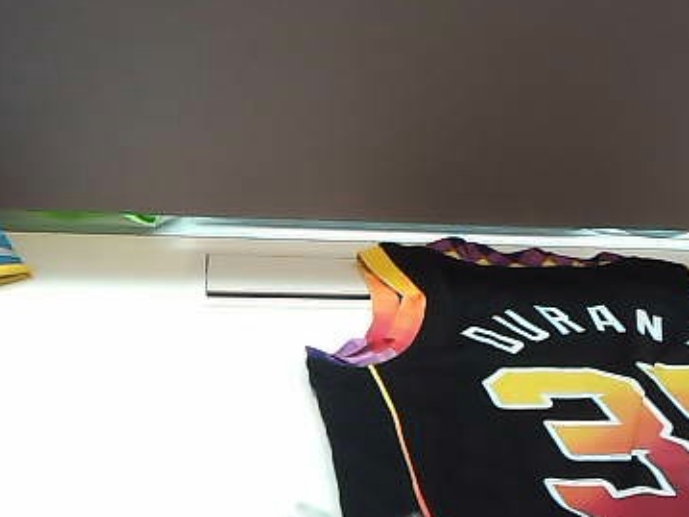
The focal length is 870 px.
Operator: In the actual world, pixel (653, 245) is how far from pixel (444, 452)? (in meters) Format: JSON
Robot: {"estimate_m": 0.463}
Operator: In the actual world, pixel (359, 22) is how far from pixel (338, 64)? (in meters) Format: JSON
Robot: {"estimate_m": 0.038}
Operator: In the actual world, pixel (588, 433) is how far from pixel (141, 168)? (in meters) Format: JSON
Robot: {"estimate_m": 0.423}
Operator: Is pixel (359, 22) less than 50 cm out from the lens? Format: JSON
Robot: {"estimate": false}
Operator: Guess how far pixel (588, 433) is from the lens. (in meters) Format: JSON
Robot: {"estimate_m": 0.507}
